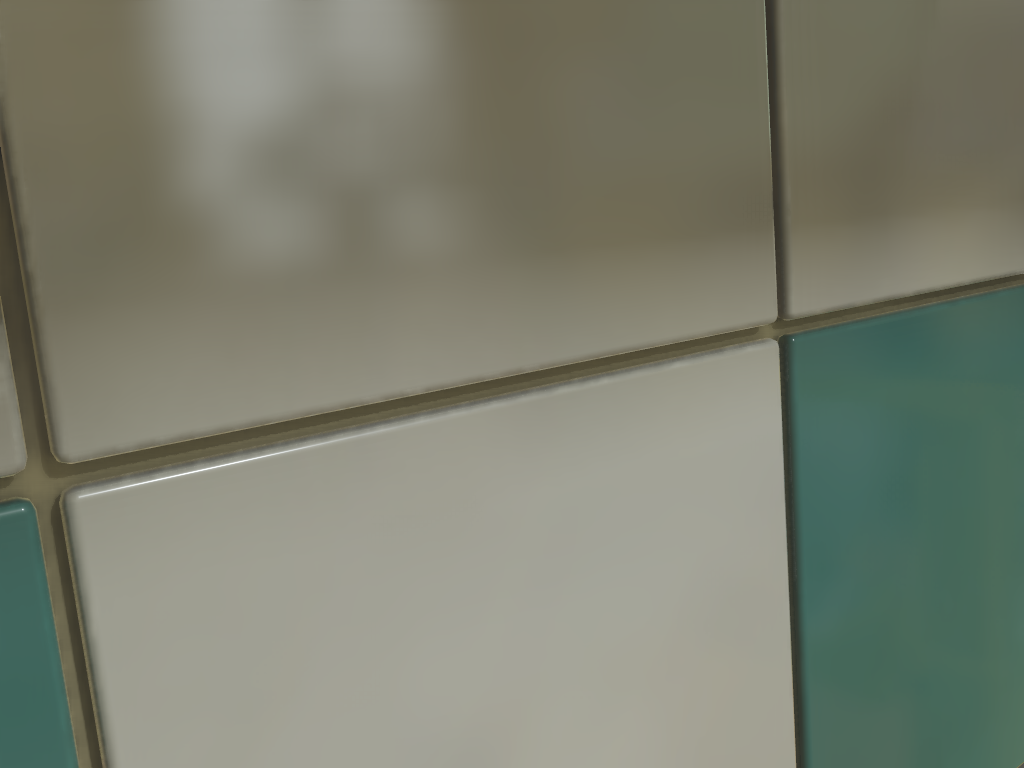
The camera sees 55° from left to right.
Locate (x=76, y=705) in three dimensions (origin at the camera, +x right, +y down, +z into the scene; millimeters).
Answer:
(-60, 45, 136)

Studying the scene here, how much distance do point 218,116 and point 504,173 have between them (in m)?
0.05

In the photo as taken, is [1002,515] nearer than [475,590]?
No

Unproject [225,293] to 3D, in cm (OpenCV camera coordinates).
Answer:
(-4.1, -1.3, 13.9)

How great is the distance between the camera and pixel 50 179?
0.12 meters

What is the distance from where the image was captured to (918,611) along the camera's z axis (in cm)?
25.8

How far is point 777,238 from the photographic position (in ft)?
0.71

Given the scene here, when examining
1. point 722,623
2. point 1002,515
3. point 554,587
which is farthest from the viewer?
point 1002,515

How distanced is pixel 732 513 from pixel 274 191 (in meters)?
0.12

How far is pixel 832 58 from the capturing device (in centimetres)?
21.8

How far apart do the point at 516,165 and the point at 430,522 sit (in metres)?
0.06

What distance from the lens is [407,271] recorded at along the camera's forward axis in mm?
157

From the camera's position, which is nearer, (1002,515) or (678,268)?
(678,268)

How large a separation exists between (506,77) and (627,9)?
0.03m

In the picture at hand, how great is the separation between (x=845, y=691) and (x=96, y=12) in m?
0.22

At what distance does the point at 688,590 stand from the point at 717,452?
2.9 cm

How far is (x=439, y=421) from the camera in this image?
0.534ft

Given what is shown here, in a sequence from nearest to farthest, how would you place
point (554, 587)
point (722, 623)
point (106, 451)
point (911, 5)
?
point (106, 451) → point (554, 587) → point (722, 623) → point (911, 5)

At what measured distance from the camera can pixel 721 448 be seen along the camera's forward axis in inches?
8.10

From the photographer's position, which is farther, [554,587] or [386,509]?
[554,587]

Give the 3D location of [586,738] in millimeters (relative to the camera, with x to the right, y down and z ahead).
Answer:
(14, 68, 189)

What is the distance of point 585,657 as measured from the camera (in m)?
0.19

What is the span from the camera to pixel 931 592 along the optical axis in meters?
0.26
